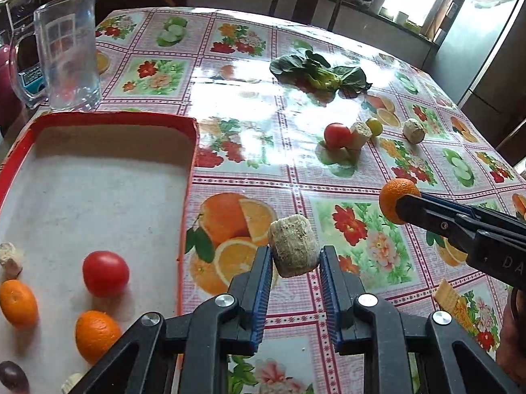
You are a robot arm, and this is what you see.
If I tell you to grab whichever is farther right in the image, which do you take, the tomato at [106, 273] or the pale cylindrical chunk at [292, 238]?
the pale cylindrical chunk
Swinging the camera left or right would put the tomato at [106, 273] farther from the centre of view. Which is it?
right
